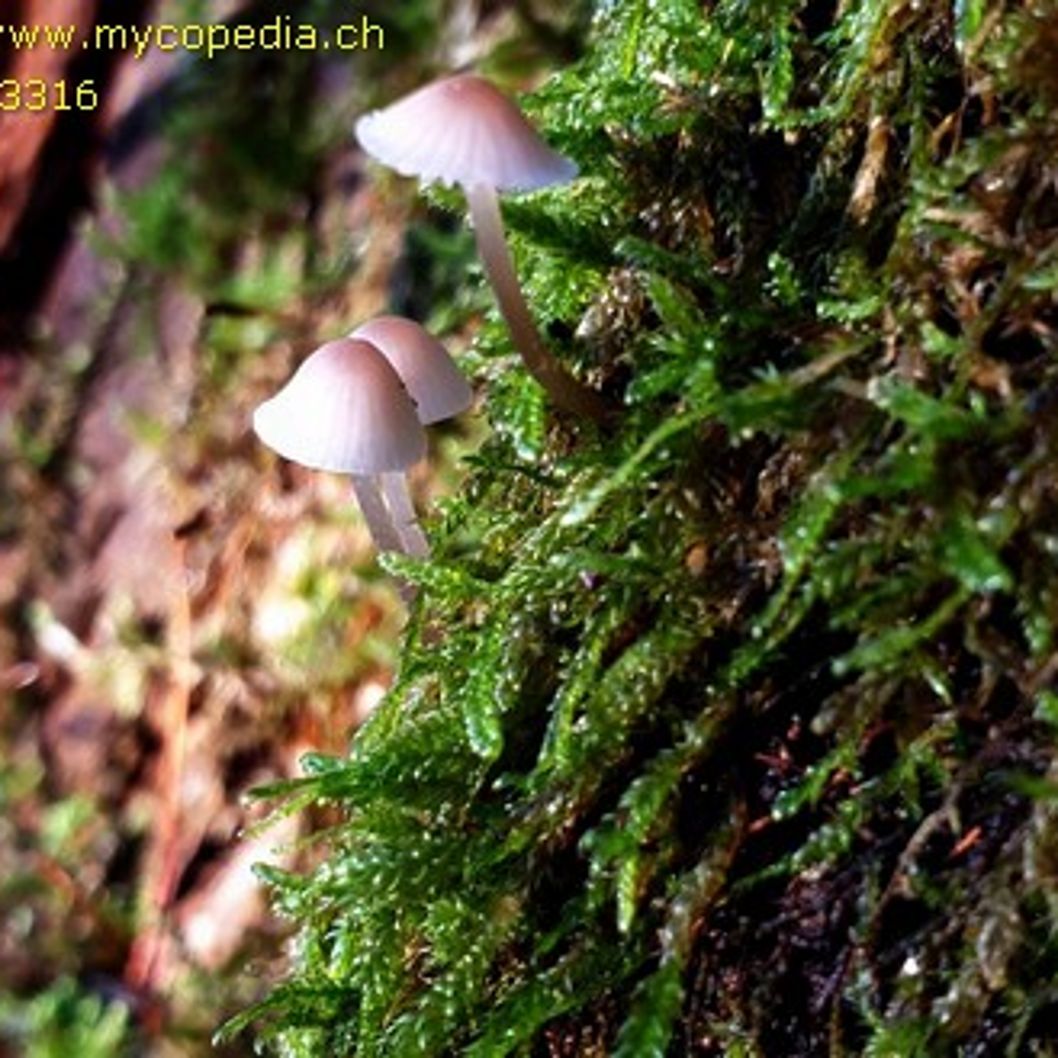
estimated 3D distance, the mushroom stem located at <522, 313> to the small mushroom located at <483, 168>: 0.010 m
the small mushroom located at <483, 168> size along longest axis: 0.025 m
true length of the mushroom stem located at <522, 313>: 0.017 m
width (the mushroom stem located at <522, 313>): 0.002 m
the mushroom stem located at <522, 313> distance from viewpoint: 0.145 m
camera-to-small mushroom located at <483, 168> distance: 0.141 m
